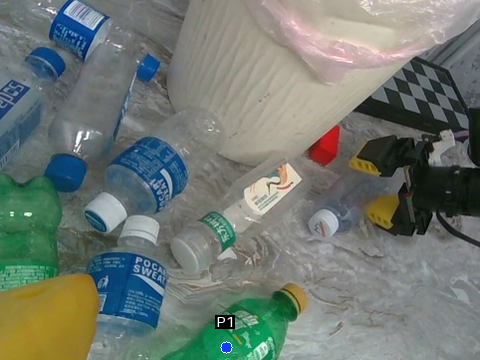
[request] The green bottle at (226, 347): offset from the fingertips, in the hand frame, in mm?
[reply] 49 left, 197 down, 136 forward
